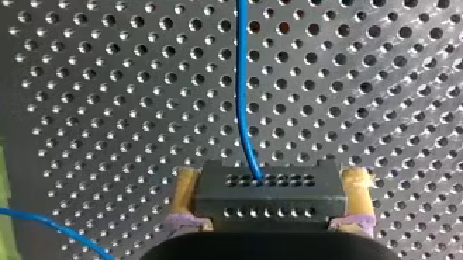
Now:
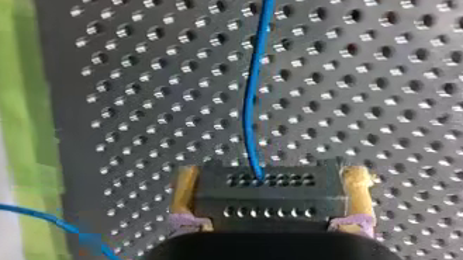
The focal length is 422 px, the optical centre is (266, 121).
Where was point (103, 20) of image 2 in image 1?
[34, 40]
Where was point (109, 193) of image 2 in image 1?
[51, 195]
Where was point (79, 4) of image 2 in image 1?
[13, 27]
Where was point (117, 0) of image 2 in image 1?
[46, 23]
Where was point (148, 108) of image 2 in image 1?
[81, 117]
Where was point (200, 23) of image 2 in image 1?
[120, 40]
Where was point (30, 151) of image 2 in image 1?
out of view
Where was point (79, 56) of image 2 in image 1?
[15, 73]
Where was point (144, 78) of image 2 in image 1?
[75, 90]
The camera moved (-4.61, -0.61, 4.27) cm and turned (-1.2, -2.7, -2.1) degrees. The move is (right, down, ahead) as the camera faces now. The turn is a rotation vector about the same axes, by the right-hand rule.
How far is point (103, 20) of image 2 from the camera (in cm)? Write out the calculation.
In image 1: (34, 40)
Lens distortion: small
Corrected for the turn = (34, 40) rotated by (1.2, 2.7, 2.1) degrees = (61, 25)
Parallax in x = 61 - 103 = -42 px
Pixels from centre = 61 - 266 = -205 px
Depth = (focal length * move right - pixels from centre * move ahead) / parallax = (422 * (-4.61) - (-205) * 4.27) / (-42) = (-1945.42 - (-875.35)) / (-42) = -1070.07 / (-42) = 25.5 cm
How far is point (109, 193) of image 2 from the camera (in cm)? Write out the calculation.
In image 1: (51, 195)
Lens distortion: small
Corrected for the turn = (51, 195) rotated by (1.2, 2.7, 2.1) degrees = (74, 177)
Parallax in x = 74 - 109 = -35 px
Pixels from centre = 74 - 266 = -192 px
Depth = (focal length * move right - pixels from centre * move ahead) / parallax = (422 * (-4.61) - (-192) * 4.27) / (-35) = (-1945.42 - (-819.84)) / (-35) = -1125.58 / (-35) = 32.2 cm
